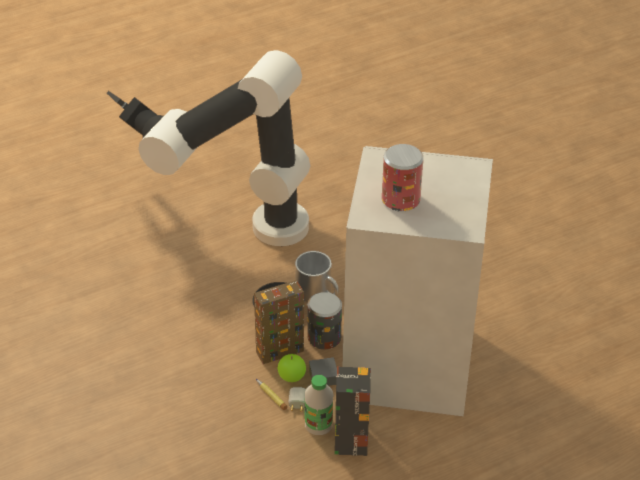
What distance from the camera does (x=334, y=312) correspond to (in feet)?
9.518

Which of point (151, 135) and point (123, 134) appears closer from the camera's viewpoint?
point (151, 135)

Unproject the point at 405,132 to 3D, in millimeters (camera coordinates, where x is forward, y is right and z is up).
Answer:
(3535, 222, 279)

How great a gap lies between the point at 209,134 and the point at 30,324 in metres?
0.580

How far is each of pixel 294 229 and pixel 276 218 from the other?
0.052 metres

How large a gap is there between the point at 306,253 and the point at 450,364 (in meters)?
0.499

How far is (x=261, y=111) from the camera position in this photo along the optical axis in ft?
9.735

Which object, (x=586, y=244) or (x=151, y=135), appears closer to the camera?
(x=151, y=135)

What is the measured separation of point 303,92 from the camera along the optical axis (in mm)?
3659

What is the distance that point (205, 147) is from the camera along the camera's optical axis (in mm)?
3483

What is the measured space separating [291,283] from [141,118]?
1.797 ft

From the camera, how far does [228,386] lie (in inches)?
113.78

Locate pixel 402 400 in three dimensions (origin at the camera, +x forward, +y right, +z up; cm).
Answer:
(283.1, 17.1, -33.3)

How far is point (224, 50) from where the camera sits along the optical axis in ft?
12.470

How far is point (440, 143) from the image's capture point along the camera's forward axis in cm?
350.2

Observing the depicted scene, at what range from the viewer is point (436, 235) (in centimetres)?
251.8

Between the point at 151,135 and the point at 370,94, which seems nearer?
the point at 151,135
